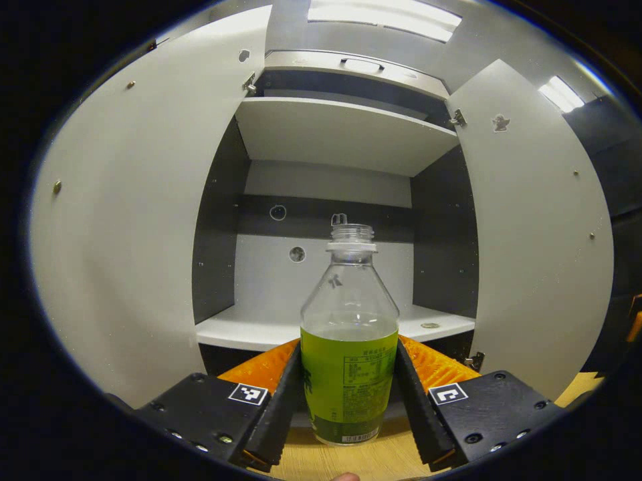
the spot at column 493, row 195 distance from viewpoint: 0.268 meters.
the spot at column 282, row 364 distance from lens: 0.105 meters.
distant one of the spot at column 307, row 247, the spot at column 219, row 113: The spot at column 307, row 247.
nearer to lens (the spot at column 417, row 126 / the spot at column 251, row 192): The spot at column 417, row 126.
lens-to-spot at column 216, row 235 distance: 0.367 meters.
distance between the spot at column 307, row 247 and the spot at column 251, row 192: 0.218 meters.
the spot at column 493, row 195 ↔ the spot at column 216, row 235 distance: 0.494 meters.
